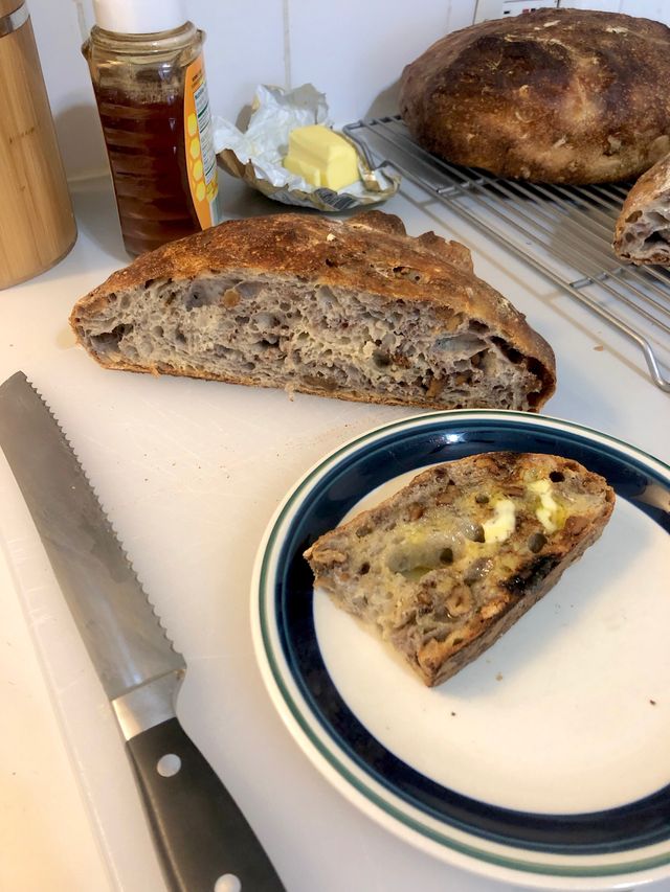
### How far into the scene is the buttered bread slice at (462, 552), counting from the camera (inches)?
Around 18.5 inches.

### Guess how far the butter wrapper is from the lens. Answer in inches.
Somewhere near 28.8 inches.

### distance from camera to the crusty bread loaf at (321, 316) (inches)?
21.9 inches or so.

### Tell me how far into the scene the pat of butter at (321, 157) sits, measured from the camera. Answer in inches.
The camera is 27.4 inches from the pat of butter at (321, 157).

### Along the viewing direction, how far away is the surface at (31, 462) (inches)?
Roughly 20.3 inches from the viewpoint.

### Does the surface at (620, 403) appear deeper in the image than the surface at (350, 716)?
yep

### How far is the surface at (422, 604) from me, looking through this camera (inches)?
The depth is 17.8 inches.

